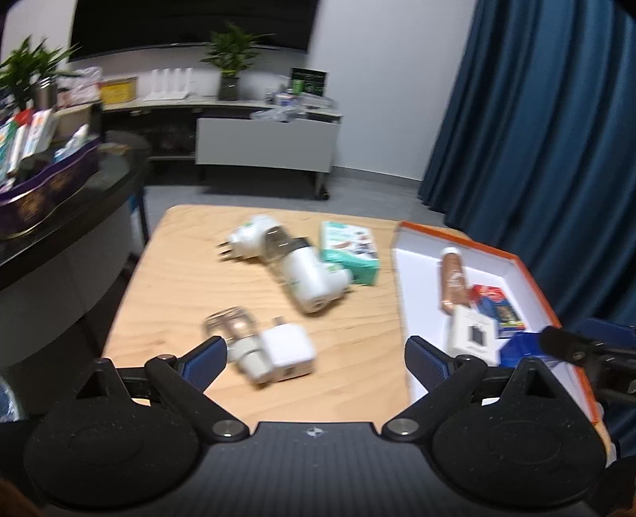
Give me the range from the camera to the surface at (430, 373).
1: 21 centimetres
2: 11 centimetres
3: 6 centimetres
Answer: 2: 11 centimetres
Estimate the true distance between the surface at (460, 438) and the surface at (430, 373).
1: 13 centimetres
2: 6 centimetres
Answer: 2: 6 centimetres
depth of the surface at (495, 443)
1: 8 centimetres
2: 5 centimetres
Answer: 2: 5 centimetres
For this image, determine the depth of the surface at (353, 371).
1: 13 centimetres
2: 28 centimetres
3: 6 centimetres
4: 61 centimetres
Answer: 2: 28 centimetres
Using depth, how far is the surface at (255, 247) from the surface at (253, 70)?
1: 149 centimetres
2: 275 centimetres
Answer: 1: 149 centimetres
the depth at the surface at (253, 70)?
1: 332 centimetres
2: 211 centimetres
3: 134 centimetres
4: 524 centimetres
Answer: 3: 134 centimetres
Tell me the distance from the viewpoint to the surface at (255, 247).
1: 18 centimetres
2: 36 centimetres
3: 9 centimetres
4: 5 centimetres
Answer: 2: 36 centimetres
